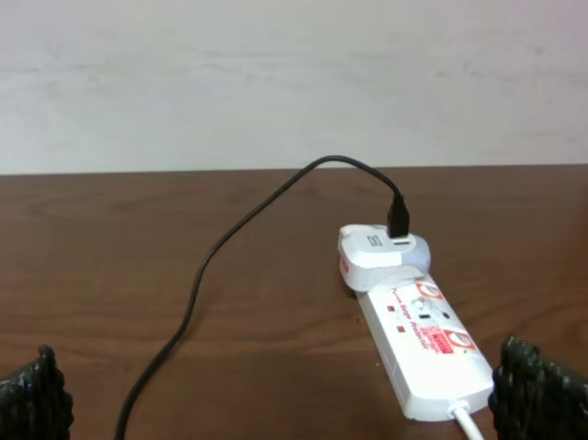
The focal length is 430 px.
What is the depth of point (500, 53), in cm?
55.7
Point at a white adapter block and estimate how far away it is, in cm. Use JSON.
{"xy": [437, 364], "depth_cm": 27.5}
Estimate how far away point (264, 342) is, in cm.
33.0
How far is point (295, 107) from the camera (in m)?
0.575
